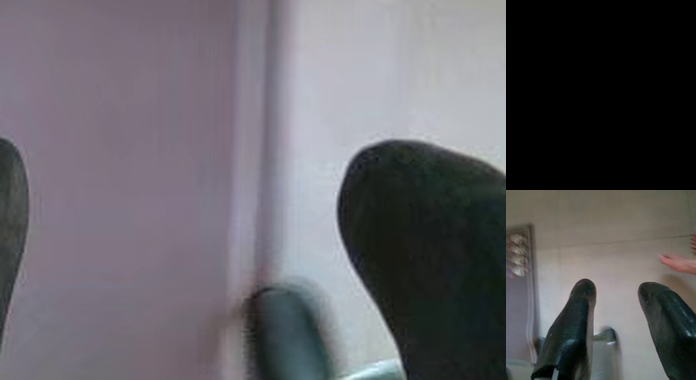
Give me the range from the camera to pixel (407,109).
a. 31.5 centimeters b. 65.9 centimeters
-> b
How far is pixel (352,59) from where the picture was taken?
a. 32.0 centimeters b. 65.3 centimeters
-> b
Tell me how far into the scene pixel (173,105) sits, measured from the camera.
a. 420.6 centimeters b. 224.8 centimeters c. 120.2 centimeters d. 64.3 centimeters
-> d
